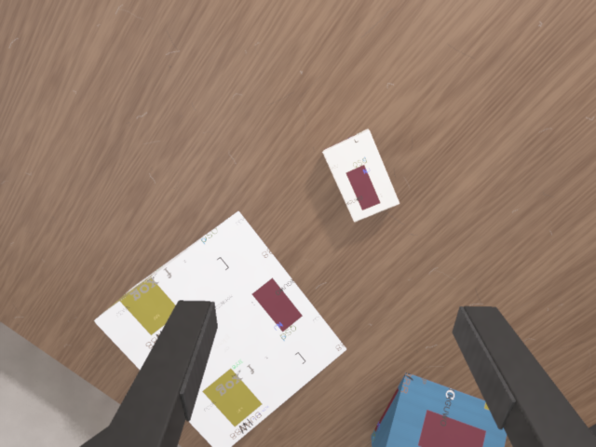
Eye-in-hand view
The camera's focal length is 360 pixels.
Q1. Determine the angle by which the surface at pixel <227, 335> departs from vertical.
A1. Approx. 67 degrees.

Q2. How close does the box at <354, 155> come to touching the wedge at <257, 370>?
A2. Approx. 7.5 centimetres.

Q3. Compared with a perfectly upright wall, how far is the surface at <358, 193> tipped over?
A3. Approx. 90 degrees.

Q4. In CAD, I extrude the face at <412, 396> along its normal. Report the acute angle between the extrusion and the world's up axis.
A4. Approx. 32 degrees.

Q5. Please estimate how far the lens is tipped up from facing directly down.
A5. Approx. 20 degrees.

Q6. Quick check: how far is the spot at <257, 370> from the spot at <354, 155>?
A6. Approx. 19.6 centimetres.

